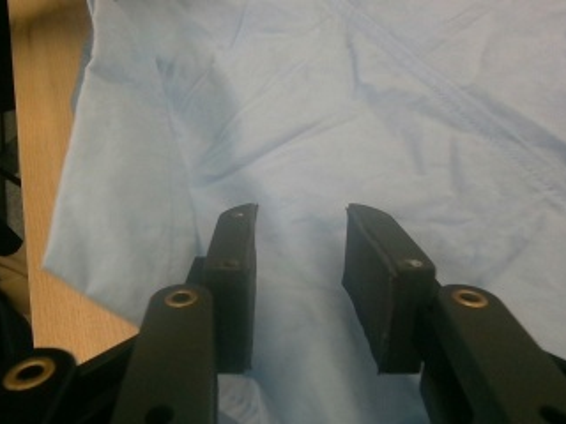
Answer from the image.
(1) Let me check the distance from the spot at 294,196 to the spot at 75,341. Measure in millimetres. Tell me briefly.
Solution: Around 101mm.
(2) whats closer to the camera the spot at 223,103 or the spot at 294,196
Answer in a sentence.
Solution: The spot at 294,196 is nearer.
(3) How far is the spot at 75,341 from me, looking through this camera? Measure in millimetres. Answer in a sentence.
Solution: It's 144mm away.
